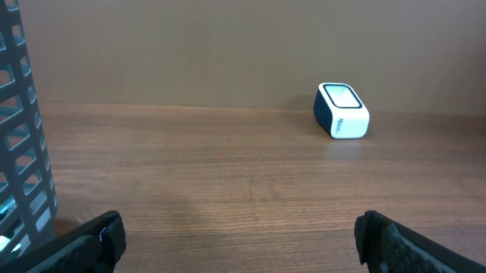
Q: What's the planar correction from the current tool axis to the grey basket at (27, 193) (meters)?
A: Left: 0.183 meters, then down: 0.062 meters.
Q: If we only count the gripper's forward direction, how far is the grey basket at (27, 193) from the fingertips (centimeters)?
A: Roughly 9.3 centimeters.
